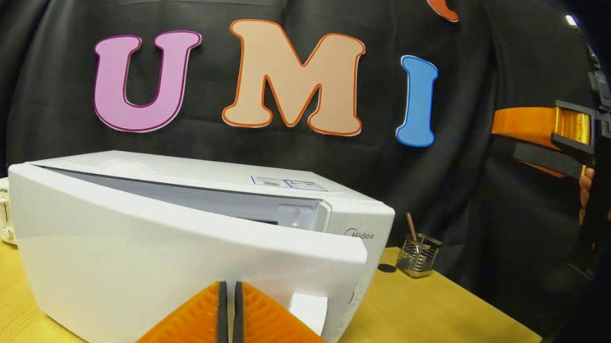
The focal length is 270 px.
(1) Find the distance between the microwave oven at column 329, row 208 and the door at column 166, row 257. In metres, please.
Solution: Around 0.148 m.
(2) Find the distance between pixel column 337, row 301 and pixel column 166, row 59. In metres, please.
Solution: Around 0.635 m.
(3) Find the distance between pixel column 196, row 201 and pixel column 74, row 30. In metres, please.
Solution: Around 0.771 m.
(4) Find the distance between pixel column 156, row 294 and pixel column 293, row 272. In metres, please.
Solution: Around 0.095 m.
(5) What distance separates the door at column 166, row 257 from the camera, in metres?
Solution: I'd estimate 0.133 m.
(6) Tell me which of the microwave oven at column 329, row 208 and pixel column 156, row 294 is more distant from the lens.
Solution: I'd go with the microwave oven at column 329, row 208.
